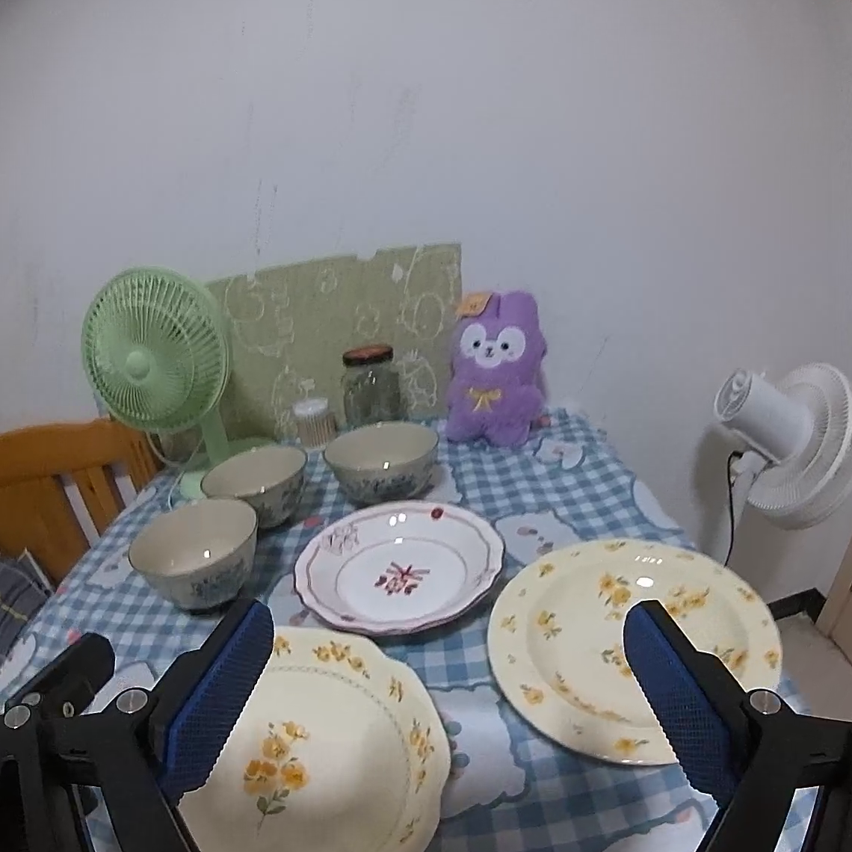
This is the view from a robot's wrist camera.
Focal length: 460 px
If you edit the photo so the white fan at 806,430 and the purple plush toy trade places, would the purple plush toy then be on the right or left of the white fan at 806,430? Right.
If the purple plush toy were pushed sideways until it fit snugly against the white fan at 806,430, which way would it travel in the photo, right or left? Right.
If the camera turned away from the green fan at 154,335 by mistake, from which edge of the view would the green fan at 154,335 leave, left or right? Left.
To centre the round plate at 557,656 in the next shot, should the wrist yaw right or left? Right.
